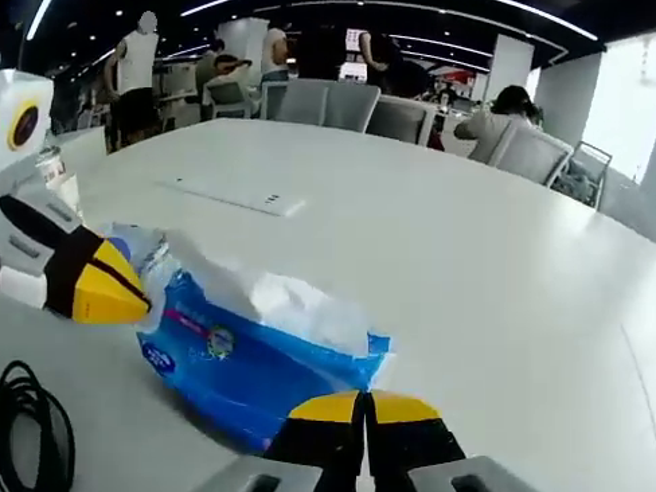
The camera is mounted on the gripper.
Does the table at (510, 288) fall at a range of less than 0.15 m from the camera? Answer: Nope
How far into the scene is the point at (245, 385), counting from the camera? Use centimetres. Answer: About 13.3 cm from the camera.
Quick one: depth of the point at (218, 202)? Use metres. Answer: 0.380 m.
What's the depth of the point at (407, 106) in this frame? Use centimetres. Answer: Roughly 107.3 cm.
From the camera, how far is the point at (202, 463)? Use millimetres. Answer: About 114 mm from the camera.
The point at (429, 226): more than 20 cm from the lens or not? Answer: Yep
